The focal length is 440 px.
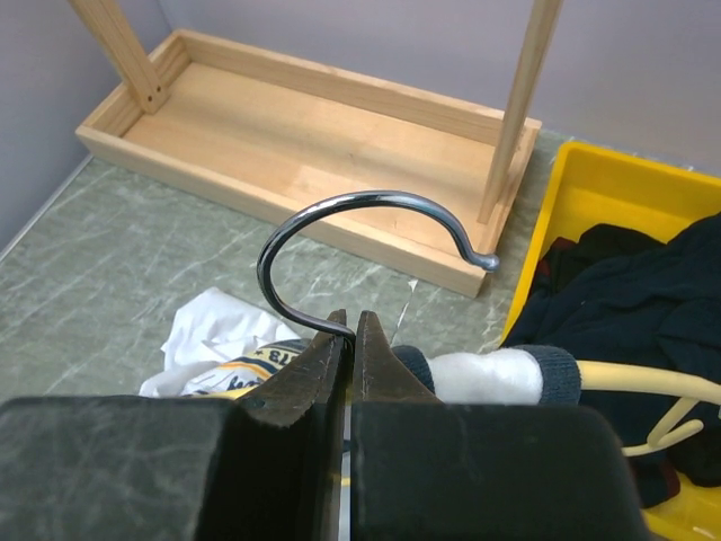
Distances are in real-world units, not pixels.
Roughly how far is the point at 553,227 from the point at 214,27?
0.611 m

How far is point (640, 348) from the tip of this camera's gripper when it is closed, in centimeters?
34.5

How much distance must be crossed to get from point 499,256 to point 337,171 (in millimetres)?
237

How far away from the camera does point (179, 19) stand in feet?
2.385

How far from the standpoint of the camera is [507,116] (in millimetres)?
388

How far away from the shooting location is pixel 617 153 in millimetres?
504

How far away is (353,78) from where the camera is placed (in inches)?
23.99

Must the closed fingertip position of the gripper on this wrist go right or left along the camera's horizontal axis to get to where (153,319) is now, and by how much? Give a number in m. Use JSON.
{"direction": "left", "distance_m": 0.245}

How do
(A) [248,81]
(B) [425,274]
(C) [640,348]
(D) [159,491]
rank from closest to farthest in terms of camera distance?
(D) [159,491]
(C) [640,348]
(B) [425,274]
(A) [248,81]

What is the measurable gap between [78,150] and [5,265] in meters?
0.207

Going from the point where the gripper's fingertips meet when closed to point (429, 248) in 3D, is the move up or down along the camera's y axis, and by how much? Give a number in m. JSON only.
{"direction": "up", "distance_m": 0.039}

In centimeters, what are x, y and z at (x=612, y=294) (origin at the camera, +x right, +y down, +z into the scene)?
(23.7, 2.6, 42.8)

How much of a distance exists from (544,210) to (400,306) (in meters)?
0.188

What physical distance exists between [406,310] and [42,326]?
0.430 m

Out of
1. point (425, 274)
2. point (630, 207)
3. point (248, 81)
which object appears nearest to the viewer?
point (425, 274)

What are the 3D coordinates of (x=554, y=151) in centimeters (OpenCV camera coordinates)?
(24.8, -15.5, 58.8)

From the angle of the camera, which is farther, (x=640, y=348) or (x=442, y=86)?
(x=442, y=86)

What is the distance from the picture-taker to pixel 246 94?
67.2cm

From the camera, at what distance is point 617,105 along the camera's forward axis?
1.780 feet

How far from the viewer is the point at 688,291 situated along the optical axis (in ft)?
1.345

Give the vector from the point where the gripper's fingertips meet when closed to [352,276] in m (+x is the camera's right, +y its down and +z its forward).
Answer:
(-0.015, -0.008, 0.372)

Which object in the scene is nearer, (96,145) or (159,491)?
(159,491)

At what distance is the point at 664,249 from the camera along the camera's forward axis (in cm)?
45.9

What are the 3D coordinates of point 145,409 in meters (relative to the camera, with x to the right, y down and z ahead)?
(-0.017, 0.011, 0.033)

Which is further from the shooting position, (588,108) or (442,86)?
(442,86)

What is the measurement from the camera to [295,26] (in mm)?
645

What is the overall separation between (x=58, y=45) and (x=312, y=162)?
1.245ft
